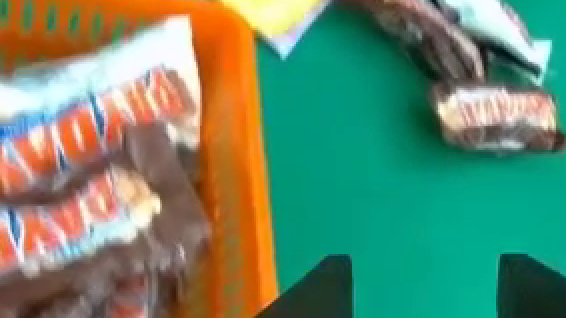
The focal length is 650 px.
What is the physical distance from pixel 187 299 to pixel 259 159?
5.0 cm

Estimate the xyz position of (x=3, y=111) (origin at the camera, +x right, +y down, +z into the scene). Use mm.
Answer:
(-76, -13, 184)

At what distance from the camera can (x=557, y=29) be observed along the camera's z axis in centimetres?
43.5

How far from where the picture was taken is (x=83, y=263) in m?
0.172

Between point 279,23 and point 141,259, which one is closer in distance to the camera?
point 141,259

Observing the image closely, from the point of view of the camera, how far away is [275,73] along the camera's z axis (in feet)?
1.006

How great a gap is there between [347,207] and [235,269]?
0.098m

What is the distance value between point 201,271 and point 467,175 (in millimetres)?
172

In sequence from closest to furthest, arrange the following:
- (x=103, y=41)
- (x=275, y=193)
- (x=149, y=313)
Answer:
(x=149, y=313), (x=103, y=41), (x=275, y=193)

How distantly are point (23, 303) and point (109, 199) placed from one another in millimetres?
34

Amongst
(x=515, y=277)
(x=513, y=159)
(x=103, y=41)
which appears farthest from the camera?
(x=513, y=159)

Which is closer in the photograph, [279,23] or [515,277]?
[515,277]

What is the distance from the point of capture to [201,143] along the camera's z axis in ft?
0.751

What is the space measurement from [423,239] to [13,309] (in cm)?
18.3

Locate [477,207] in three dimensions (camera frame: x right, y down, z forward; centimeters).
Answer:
(9.9, 2.4, 32.1)

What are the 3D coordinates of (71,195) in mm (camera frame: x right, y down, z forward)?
(-56, 10, 179)

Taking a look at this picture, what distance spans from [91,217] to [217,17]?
89 millimetres

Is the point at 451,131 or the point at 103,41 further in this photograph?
the point at 451,131

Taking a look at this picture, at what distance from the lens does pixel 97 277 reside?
6.90 inches

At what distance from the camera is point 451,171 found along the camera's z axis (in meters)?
0.324

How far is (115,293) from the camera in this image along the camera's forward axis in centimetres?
18.9

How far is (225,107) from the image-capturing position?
225 mm

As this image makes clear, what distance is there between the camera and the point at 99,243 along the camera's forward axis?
17.3 cm
